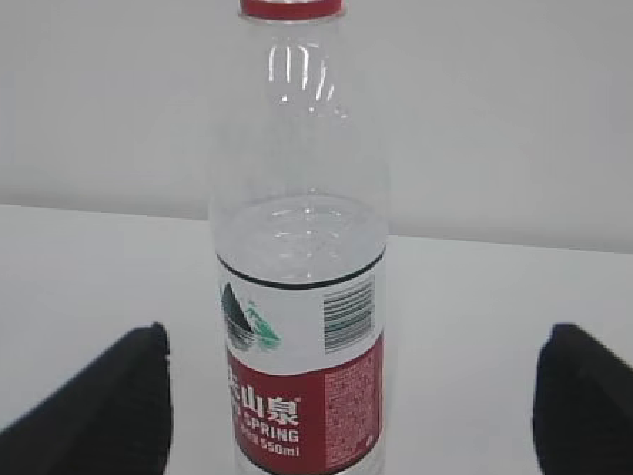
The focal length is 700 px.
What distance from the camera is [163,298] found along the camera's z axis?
0.440 meters

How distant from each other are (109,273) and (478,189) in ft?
0.842

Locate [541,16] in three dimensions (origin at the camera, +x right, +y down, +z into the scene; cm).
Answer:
(13.8, -13.6, 42.0)

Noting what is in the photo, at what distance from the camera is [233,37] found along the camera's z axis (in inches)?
18.38

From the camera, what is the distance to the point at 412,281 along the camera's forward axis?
44.8 cm

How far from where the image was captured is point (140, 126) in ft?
1.691

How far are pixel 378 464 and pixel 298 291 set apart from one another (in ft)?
0.362

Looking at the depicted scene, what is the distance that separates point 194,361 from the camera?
1.274 ft

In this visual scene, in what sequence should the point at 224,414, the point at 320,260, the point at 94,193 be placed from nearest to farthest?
1. the point at 320,260
2. the point at 224,414
3. the point at 94,193

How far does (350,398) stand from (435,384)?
0.118 m

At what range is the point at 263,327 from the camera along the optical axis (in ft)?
0.792

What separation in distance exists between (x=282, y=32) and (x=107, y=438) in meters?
0.141

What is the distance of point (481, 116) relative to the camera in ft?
1.511

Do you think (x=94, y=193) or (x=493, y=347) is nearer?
(x=493, y=347)

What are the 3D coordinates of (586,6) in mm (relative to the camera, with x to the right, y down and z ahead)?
(164, -140, 412)

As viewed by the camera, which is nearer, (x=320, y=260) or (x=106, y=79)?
(x=320, y=260)

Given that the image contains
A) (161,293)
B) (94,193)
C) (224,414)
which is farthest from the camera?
(94,193)

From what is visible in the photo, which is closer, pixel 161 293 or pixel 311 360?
pixel 311 360

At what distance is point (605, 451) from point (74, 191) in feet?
1.710

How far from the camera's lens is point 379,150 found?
1.596 feet

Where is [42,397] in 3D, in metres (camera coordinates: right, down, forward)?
(-0.138, 0.080, 0.370)

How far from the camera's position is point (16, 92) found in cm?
52.0

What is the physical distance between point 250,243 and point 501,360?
0.206m
